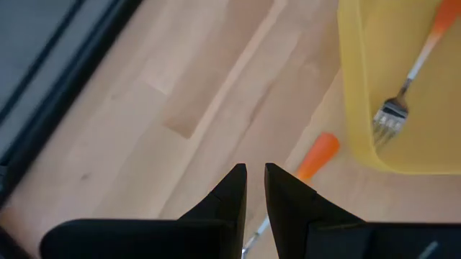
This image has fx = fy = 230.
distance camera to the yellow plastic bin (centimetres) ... 23
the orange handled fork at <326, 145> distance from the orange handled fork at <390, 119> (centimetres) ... 5
